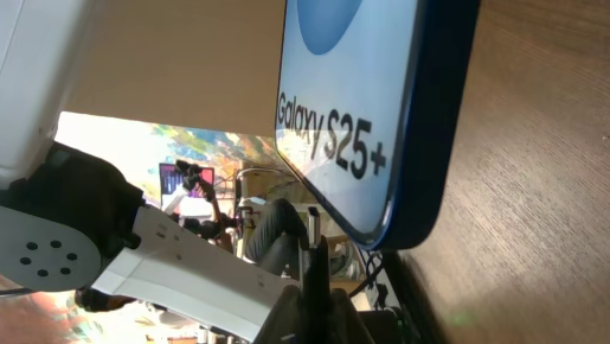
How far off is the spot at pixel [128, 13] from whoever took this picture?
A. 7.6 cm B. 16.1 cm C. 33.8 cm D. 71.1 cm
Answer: D
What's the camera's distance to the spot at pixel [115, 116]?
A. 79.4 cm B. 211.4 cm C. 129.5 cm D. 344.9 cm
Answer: A
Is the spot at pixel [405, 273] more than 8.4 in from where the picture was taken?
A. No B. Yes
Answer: B
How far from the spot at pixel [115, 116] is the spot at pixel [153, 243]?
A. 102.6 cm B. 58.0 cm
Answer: B
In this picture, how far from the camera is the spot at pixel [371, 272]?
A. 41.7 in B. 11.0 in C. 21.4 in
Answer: C
